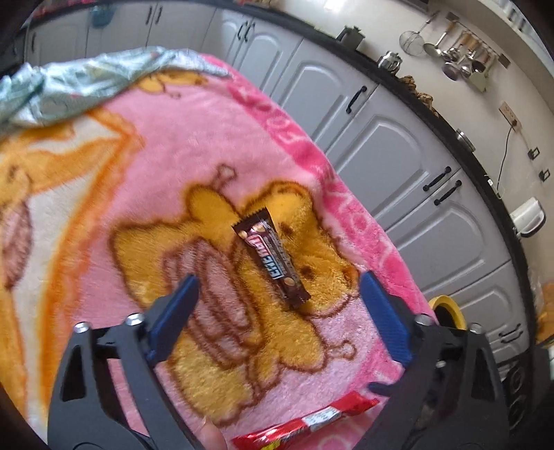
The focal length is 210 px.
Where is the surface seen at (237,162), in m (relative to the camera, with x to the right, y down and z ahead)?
(-0.043, -0.063, 0.225)

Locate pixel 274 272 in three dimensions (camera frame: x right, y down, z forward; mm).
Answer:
(-2, 41, 163)

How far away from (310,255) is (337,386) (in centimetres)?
12.7

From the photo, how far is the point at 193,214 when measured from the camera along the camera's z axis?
0.557ft

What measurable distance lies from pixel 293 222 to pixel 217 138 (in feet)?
0.441

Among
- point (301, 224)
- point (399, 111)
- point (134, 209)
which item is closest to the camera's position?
point (134, 209)

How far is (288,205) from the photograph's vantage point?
0.701 feet

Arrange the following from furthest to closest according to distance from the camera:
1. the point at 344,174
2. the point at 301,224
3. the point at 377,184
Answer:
the point at 344,174 > the point at 377,184 > the point at 301,224

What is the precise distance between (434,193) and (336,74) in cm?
55.9

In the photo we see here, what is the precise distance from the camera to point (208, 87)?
0.985 feet

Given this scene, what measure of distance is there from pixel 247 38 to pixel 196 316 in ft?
4.162

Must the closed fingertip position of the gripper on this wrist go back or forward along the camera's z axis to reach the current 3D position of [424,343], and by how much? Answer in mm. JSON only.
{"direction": "back", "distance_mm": 77}

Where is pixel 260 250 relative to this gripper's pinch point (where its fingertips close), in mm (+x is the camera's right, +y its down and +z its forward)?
(-13, -11, 36)

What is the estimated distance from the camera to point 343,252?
0.223 m

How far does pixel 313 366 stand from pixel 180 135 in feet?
0.866

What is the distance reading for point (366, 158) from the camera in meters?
0.718

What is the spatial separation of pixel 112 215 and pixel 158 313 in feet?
0.375

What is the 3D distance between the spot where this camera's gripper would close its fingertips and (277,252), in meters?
0.039

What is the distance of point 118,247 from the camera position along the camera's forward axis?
12.5 centimetres

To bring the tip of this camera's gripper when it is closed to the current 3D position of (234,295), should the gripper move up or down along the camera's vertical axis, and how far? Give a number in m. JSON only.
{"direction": "down", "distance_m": 0.021}

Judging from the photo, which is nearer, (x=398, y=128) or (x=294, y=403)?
(x=294, y=403)

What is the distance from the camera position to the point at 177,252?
0.147 metres

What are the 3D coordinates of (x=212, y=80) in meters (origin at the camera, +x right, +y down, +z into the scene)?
(-0.117, -0.254, 0.314)

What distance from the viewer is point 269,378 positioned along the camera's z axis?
0.401ft

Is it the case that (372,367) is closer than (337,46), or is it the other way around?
(372,367)

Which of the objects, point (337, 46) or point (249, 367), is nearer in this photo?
point (249, 367)

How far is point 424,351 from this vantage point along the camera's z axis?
0.163 ft
